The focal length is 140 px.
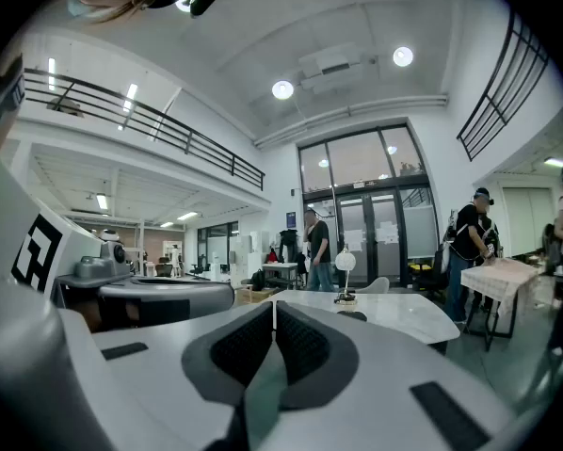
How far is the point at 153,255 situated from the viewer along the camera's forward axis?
4.112 meters

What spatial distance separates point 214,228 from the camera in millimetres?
5300

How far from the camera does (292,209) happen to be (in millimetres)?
3938

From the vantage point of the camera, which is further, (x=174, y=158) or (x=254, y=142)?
(x=254, y=142)

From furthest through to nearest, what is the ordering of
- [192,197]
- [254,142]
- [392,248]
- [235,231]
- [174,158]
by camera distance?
[235,231] → [254,142] → [192,197] → [392,248] → [174,158]

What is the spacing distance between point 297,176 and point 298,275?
2.711m

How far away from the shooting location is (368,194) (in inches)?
131.86

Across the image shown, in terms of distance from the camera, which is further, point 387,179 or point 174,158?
point 387,179

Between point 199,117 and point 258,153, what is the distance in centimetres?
221.9

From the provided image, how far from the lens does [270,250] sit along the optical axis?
4.054m

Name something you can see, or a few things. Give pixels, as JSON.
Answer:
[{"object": "table", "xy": [404, 313]}, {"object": "case", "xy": [352, 316]}]

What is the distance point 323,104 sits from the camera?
3.209 metres

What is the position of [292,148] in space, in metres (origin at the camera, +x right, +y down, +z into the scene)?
(0.347, -2.407, 4.159)

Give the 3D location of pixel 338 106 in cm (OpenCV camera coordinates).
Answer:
(158.8, -329.1, 319.5)

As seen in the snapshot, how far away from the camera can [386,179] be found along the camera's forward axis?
3.100m

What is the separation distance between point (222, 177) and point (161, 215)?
3.275 meters

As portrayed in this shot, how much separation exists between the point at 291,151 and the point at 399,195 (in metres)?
3.254

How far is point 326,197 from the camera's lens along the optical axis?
3.867m
